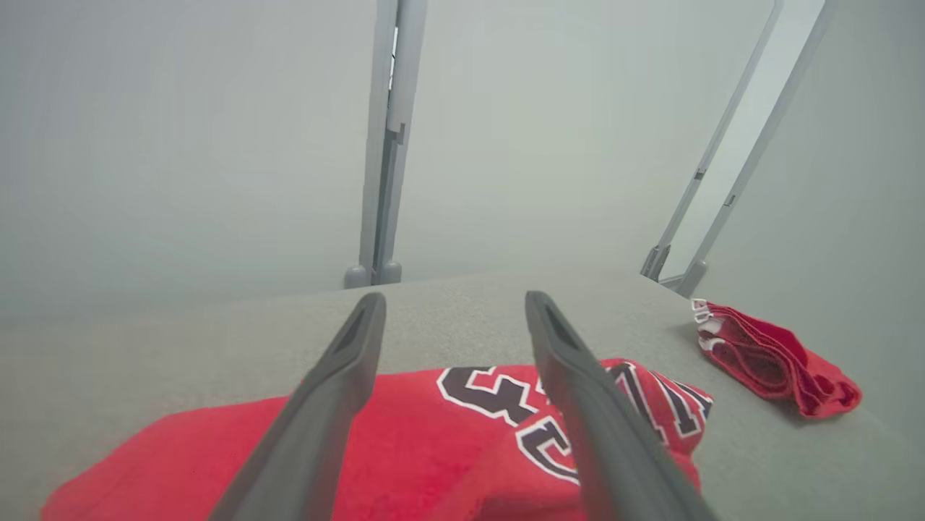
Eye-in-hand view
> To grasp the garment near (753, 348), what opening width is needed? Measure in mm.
Approximately 69 mm
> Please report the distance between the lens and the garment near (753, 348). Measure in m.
Approximately 0.354 m
